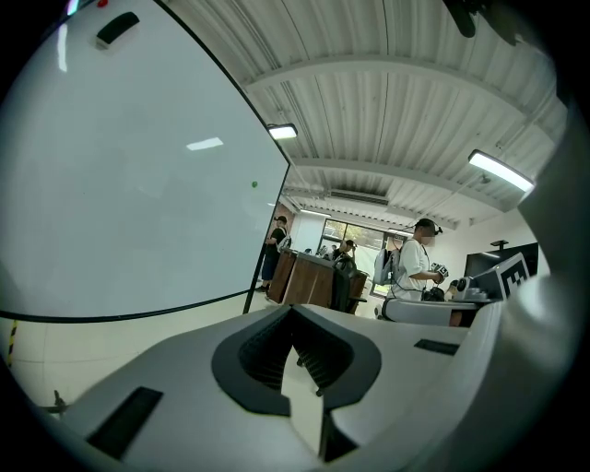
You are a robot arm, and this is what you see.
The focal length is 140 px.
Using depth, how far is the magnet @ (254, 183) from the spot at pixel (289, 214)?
4.40 m
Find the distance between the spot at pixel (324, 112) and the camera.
1.50 m
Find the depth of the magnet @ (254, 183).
0.67 m
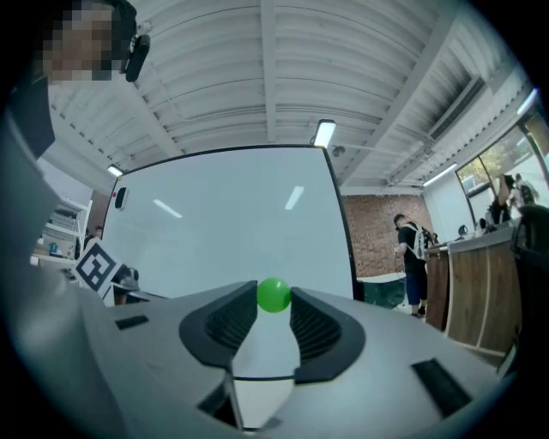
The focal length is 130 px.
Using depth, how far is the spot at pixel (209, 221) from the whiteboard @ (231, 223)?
0.08 m
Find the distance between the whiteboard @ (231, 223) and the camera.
0.42 m
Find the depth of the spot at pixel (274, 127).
1.43 m
